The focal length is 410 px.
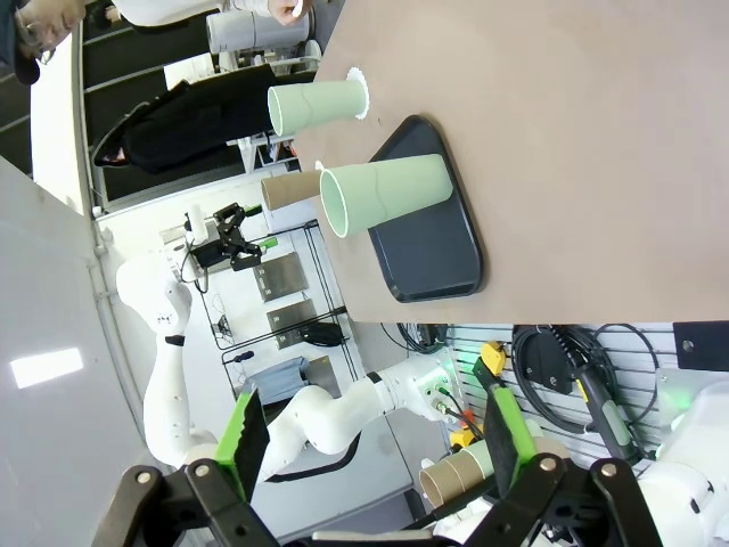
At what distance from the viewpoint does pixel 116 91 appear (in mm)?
3657

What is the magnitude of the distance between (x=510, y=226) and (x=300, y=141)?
84.2cm

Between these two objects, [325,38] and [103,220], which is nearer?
[325,38]

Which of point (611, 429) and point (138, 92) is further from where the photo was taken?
point (138, 92)

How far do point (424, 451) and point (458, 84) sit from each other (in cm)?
412.5

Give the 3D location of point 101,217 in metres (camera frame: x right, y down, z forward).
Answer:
(-2.745, -0.695, 3.659)

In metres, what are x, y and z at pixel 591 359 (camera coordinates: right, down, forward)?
(0.336, 0.113, 0.551)

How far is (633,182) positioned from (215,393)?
4.14 meters

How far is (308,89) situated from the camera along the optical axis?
637 millimetres

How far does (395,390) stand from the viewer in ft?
3.29

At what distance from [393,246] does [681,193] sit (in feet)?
1.82

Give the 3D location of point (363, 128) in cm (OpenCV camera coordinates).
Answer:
(-0.5, -28.5, 72.3)

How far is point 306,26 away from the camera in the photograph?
2.77 m

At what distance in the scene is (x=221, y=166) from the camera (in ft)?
13.70

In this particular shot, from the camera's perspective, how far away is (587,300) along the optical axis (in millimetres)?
373

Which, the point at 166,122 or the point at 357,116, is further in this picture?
the point at 166,122

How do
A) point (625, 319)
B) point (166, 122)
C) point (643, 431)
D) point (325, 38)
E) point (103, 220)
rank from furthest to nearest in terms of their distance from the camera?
1. point (103, 220)
2. point (325, 38)
3. point (166, 122)
4. point (643, 431)
5. point (625, 319)

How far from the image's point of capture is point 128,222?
3.76 meters

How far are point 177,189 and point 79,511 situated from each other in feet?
10.66

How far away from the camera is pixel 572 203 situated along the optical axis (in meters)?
0.36

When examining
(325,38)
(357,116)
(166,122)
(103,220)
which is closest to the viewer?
(357,116)

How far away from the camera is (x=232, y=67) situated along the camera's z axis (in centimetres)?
309.0

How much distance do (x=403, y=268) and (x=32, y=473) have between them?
7.155 feet
